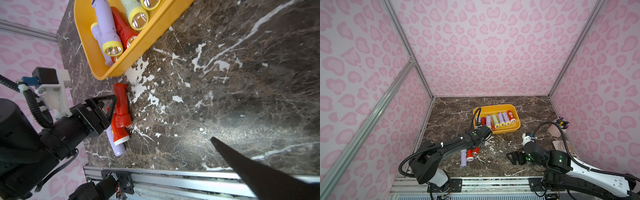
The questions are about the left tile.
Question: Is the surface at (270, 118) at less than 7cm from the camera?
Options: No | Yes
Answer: No

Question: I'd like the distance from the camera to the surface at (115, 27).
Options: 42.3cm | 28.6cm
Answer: 28.6cm

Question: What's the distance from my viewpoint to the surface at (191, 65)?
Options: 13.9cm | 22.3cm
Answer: 22.3cm

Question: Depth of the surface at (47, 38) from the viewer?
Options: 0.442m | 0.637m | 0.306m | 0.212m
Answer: 0.637m

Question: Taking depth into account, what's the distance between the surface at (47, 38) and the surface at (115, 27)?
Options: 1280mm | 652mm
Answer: 652mm

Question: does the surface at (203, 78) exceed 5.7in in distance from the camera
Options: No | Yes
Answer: Yes

